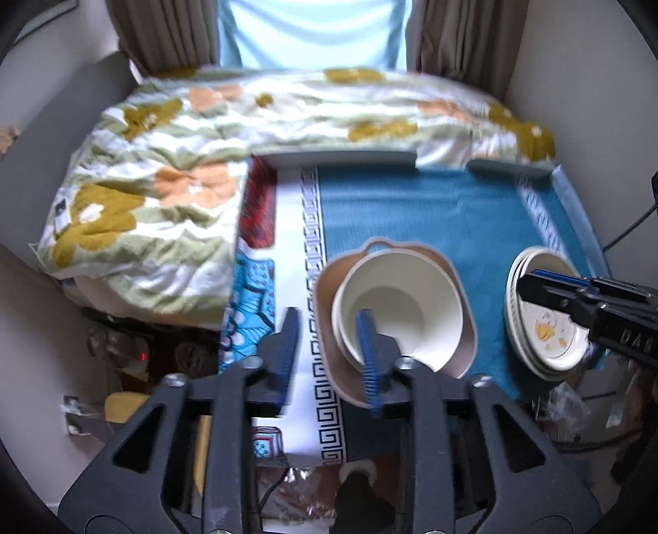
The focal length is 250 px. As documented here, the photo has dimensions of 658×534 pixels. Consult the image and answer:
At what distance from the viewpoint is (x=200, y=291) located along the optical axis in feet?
1.651

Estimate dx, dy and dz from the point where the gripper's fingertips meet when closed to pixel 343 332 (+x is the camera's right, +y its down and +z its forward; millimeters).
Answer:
(12, 32, 74)

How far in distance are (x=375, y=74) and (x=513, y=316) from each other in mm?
1172

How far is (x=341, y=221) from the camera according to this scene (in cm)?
36.2

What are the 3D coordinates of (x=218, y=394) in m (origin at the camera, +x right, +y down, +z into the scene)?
(-0.033, 0.042, 0.061)

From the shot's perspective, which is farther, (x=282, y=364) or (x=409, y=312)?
(x=409, y=312)

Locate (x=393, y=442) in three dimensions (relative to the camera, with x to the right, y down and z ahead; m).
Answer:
(0.071, 0.210, 0.215)

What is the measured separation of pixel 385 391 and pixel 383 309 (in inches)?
7.60

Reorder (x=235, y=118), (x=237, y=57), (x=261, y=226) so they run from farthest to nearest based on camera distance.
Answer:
1. (x=237, y=57)
2. (x=235, y=118)
3. (x=261, y=226)

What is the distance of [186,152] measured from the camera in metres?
0.701

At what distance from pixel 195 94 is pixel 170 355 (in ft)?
3.747

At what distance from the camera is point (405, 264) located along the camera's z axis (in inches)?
9.46

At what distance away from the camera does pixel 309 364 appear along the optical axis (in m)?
0.263

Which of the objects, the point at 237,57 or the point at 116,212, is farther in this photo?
the point at 237,57

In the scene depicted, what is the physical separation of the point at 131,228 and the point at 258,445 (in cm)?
56.7

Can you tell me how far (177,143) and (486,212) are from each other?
2.994ft

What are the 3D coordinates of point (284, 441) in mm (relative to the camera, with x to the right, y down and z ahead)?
(-48, 204, 214)

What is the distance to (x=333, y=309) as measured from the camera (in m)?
0.218

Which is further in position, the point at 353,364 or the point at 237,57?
the point at 237,57

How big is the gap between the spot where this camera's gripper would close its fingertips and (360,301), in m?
0.126

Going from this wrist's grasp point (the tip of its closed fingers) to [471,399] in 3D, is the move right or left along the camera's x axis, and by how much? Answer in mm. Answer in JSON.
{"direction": "right", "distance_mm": 45}

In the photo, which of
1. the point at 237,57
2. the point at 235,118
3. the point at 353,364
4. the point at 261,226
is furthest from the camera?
the point at 237,57

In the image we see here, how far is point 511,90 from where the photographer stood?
1.012 metres

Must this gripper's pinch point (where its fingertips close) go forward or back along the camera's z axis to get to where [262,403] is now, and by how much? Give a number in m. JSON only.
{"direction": "back", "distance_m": 0.067}

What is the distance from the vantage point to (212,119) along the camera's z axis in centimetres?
80.0

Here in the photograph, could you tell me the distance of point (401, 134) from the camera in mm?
708

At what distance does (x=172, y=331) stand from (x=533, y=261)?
116.2cm
